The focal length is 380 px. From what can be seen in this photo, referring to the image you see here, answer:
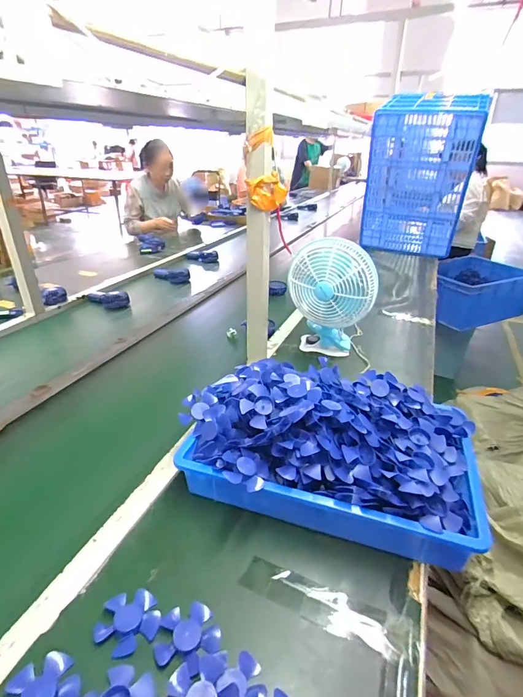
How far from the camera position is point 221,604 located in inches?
19.14

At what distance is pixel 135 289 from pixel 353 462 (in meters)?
1.26

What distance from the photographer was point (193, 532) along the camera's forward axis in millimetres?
549

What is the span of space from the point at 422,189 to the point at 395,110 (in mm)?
333

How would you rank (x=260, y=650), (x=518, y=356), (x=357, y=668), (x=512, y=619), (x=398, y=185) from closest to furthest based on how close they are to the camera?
(x=357, y=668), (x=260, y=650), (x=512, y=619), (x=398, y=185), (x=518, y=356)

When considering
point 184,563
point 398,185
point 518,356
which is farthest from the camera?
point 518,356

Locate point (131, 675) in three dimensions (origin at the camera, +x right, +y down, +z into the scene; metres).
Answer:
(-0.134, 0.336, 0.387)

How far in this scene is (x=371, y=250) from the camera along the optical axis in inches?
72.01

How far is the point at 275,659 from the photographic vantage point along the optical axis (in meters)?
0.44

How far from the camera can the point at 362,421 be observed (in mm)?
548

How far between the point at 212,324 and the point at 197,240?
120.6 centimetres

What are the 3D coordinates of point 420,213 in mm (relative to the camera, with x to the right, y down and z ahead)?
(705, -597, 1669)

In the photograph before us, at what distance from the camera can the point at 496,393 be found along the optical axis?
4.277 feet

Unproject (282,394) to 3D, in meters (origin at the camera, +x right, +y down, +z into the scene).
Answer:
(0.034, 0.073, 0.598)

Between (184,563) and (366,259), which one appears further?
(366,259)

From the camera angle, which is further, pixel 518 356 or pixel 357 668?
pixel 518 356

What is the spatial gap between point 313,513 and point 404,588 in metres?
0.14

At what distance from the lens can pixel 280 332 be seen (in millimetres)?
1075

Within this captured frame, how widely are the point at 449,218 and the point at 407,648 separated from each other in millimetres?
1605

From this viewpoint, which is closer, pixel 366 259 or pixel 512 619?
pixel 512 619

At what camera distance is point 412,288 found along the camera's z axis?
138.4 centimetres

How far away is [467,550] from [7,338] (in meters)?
1.24

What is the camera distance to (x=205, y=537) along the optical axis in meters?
0.55
